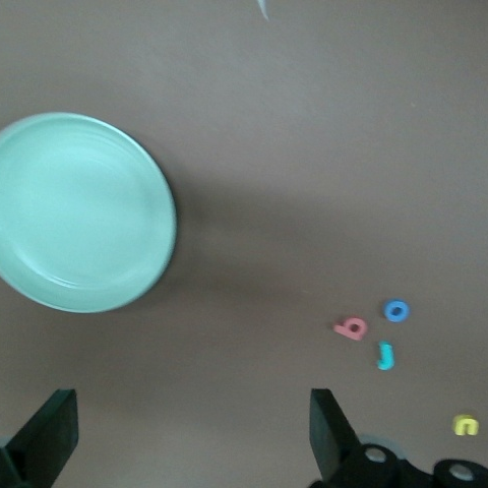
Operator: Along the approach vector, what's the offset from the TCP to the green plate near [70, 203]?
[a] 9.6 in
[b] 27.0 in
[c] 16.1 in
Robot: a
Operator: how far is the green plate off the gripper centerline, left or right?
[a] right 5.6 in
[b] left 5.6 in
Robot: b
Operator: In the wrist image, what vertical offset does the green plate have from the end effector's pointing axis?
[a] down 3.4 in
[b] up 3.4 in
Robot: b
